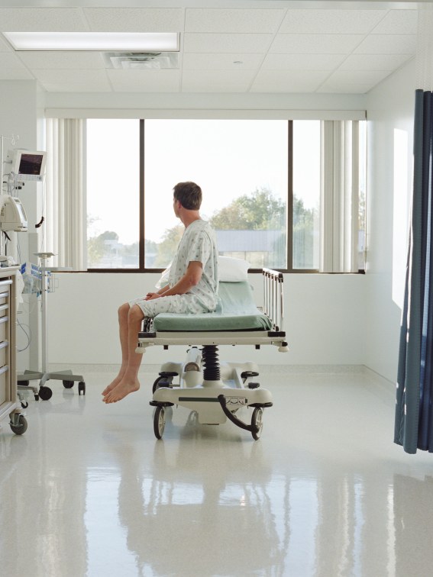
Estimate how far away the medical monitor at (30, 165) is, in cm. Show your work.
Endpoints: (12, 165), (45, 165)
Physical size ≈ 25.2 cm
Size in pixels = 45 - 12 = 33 px
Focal length ≈ 700 px
Depth = focal length × physical size / size in pixels = 700 × 25.2 / 33 = 534.5 cm
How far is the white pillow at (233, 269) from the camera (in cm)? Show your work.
Endpoints: (218, 267), (249, 267)
Physical size ≈ 24.8 cm
Size in pixels = 249 - 218 = 31 px
Depth = focal length × physical size / size in pixels = 700 × 24.8 / 31 = 560.0 cm
